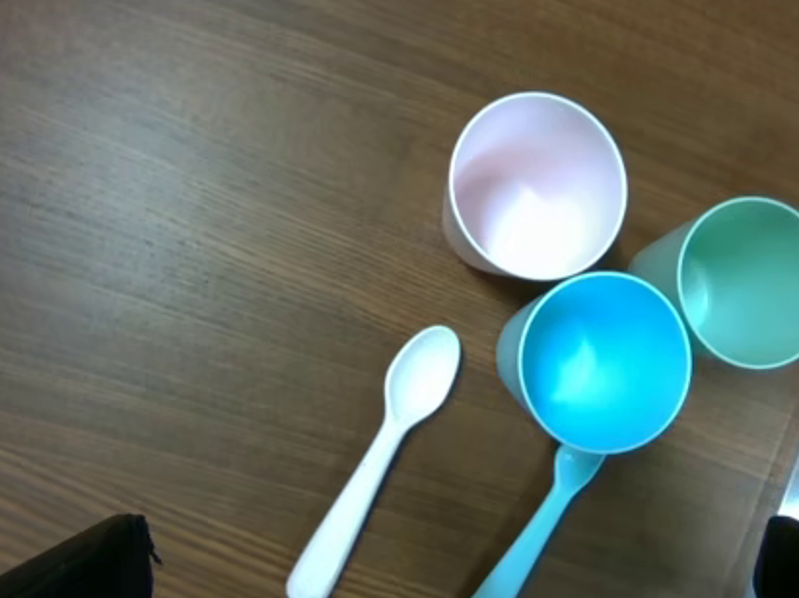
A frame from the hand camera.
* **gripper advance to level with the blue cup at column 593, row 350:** 0.224 m
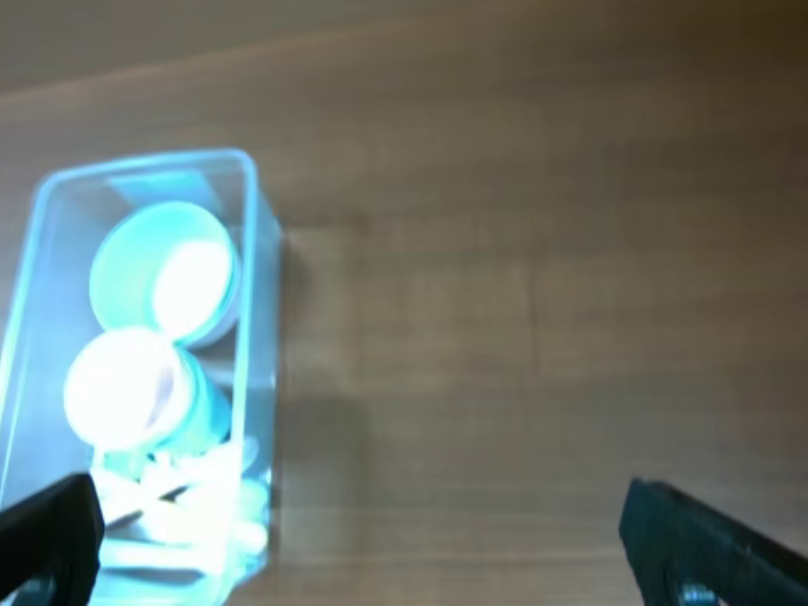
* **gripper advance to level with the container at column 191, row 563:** 0.218 m
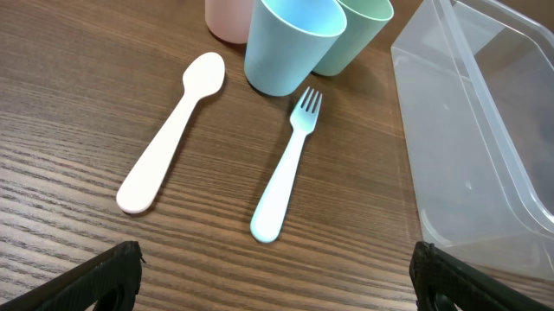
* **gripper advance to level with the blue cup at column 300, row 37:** 0.150 m
